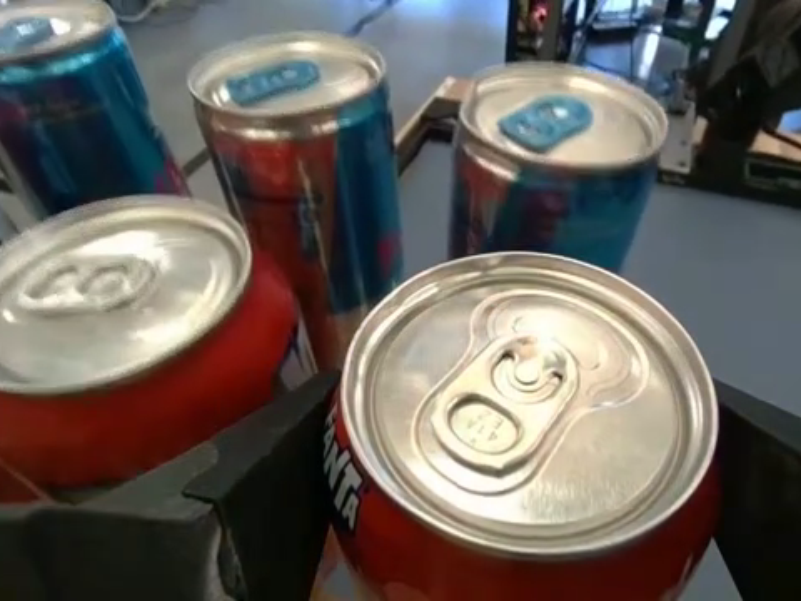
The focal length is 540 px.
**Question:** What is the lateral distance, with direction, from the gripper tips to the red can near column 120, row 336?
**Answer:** Roughly 7.0 cm left.

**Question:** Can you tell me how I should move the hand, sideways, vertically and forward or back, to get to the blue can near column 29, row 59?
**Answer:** Travel 13.2 cm left, 6.9 cm up and 6.8 cm forward.

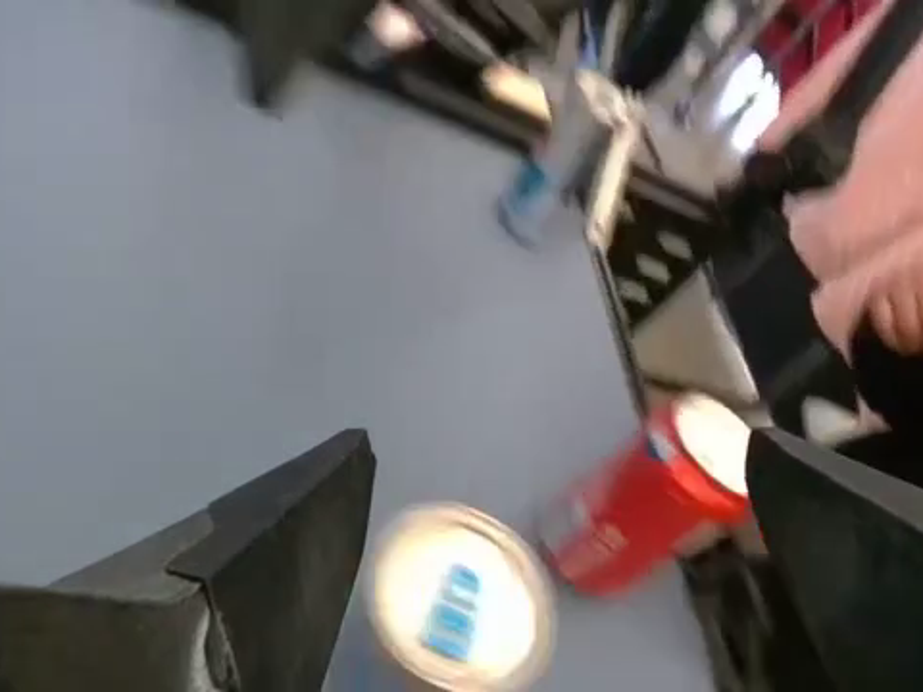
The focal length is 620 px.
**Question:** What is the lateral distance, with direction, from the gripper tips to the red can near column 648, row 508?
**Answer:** Roughly 6.0 cm right.

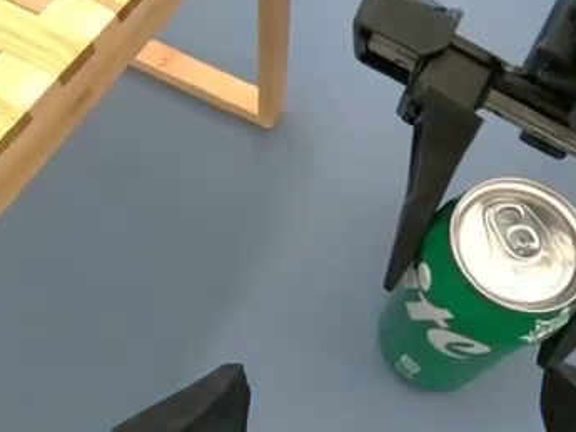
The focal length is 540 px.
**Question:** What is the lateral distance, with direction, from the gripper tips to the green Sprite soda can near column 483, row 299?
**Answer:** Roughly 3.9 cm right.

